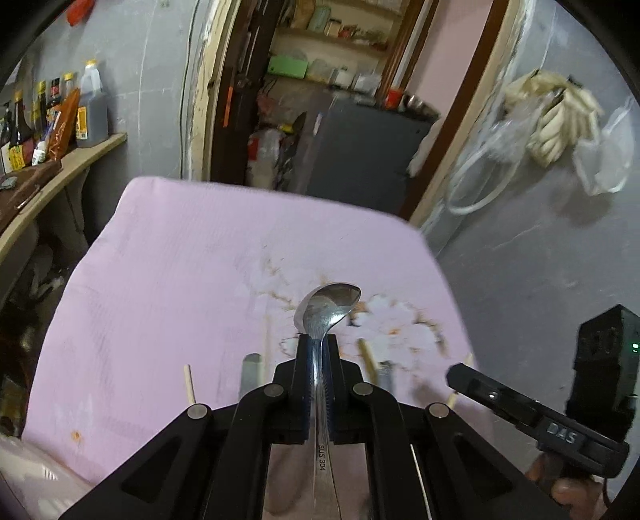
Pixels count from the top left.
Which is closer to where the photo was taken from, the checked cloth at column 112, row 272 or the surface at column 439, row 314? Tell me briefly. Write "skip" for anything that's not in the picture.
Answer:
skip
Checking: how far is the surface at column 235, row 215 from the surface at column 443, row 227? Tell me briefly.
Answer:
It comes to 69.2 cm.
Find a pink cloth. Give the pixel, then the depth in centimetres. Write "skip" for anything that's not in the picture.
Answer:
column 168, row 288, 21.3 cm
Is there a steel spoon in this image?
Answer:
Yes.
